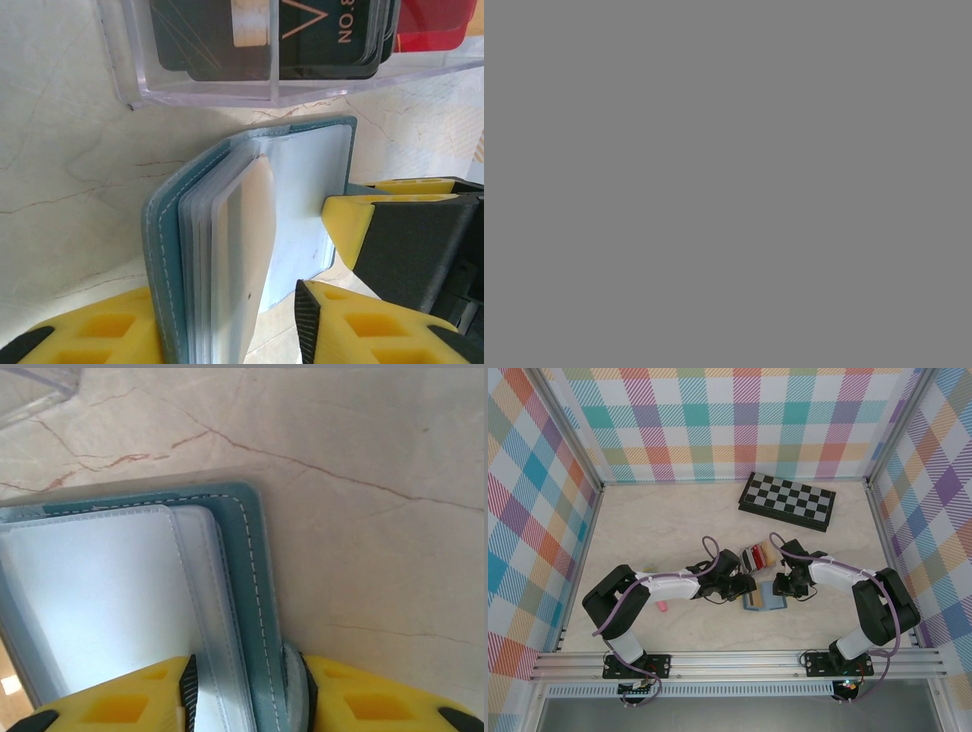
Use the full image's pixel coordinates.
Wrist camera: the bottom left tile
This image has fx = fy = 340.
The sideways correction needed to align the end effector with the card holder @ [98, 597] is 4.1 centimetres left.
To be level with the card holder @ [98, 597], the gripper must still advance 1.1 centimetres.
